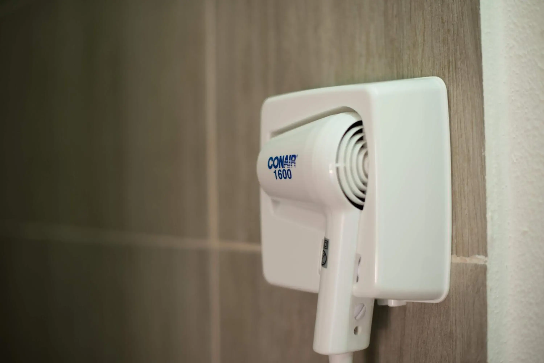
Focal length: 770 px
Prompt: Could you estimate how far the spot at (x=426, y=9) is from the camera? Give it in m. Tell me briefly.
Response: Around 0.702 metres.

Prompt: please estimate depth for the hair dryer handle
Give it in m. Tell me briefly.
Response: Close to 0.660 metres.

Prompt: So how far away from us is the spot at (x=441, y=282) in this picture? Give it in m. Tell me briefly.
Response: About 0.666 metres from the camera.

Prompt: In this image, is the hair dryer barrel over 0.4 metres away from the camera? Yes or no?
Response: Yes.

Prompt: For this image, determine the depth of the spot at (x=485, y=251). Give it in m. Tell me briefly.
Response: I'd estimate 0.659 metres.

